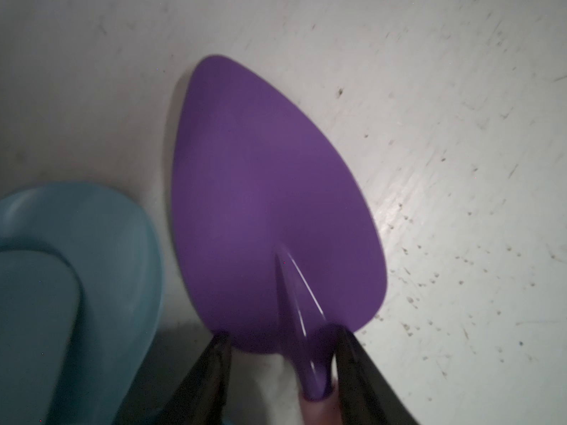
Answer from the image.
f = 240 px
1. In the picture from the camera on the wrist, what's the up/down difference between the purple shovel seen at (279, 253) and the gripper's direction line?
About 0.035 meters up.
